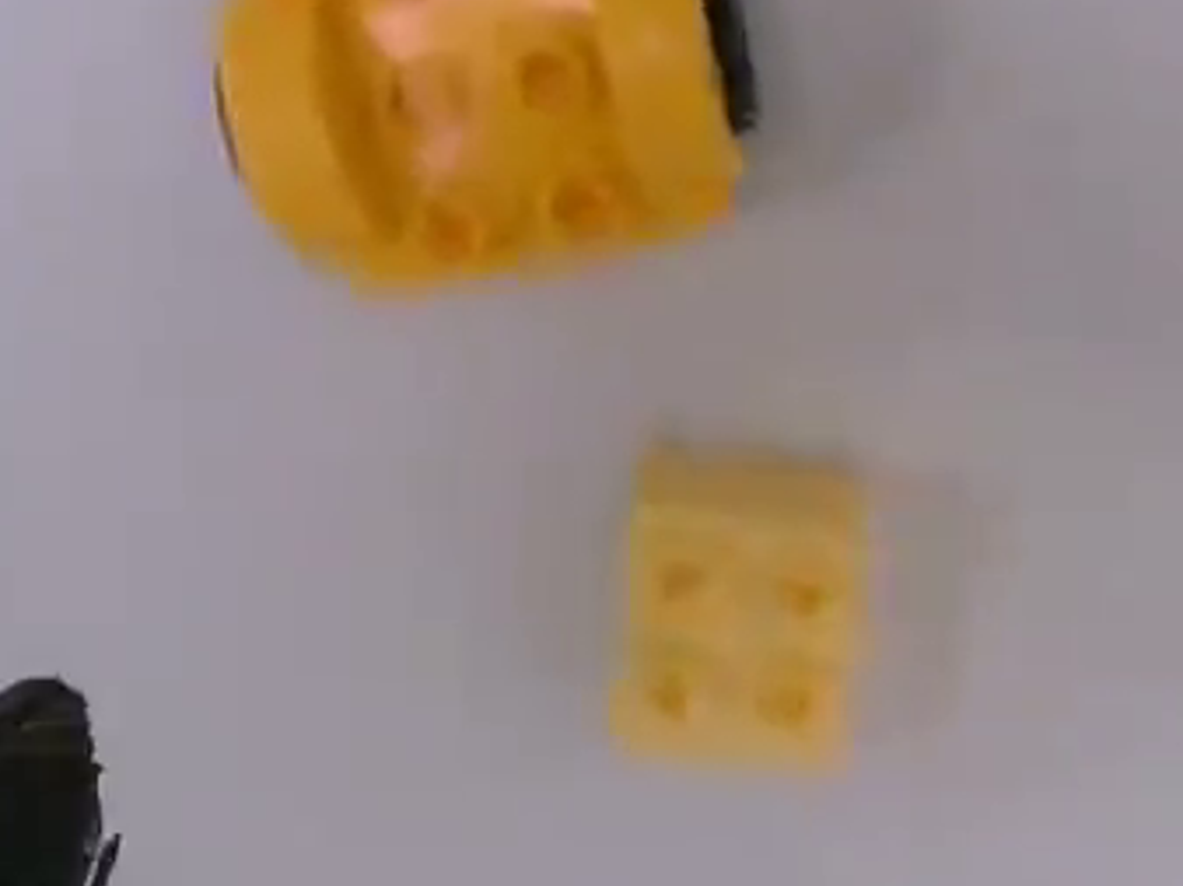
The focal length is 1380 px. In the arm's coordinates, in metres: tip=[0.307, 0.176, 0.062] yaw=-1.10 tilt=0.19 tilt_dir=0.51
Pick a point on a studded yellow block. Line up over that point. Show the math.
Studded yellow block: pixel (743, 611)
Going straight down, the gripper lands at: (761, 315)
Offset right in the picture: about -0.002 m
Offset up in the picture: about -0.036 m
Picture right, in the arm's axes = (cos(yaw), sin(yaw)) = (cos(-1.10), sin(-1.10)) = (0.454, -0.891)
Picture up, in the arm's axes = (-sin(yaw), cos(yaw)) = (0.891, 0.454)
Move = offset right * picture right + offset up * picture up = -0.002 * (0.454, -0.891) + (-0.036) * (0.891, 0.454) = (-0.033, -0.015) m
New position = tip + move = (0.307, 0.176) + (-0.033, -0.015) = (0.274, 0.161) m
Length of the move = sqrt((-0.033)^2 + (-0.015)^2) = 0.036 m
Lined up already (within 0.02 m)? 0.036 >= 0.02, so no
